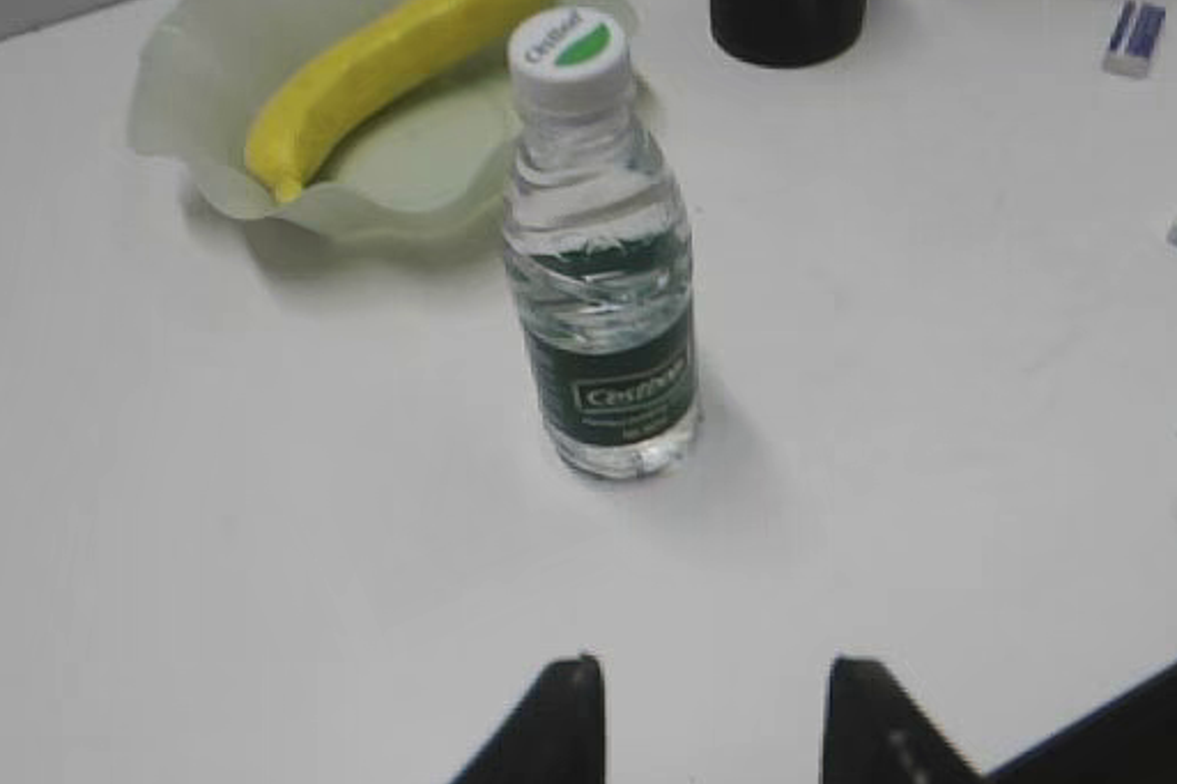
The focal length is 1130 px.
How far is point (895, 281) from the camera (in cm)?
46.1
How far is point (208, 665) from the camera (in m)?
0.375
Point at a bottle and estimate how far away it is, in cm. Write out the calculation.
Location: (598, 237)
Endpoints: (503, 246), (687, 238)
Span in pixels = √((687 − 503)² + (246 − 238)²) = 184 px
Physical span ≈ 5.3 cm
Depth = focal length × physical span / span in pixels = 1130 × 5.3 / 184 = 32.5 cm
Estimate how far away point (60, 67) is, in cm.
57.2
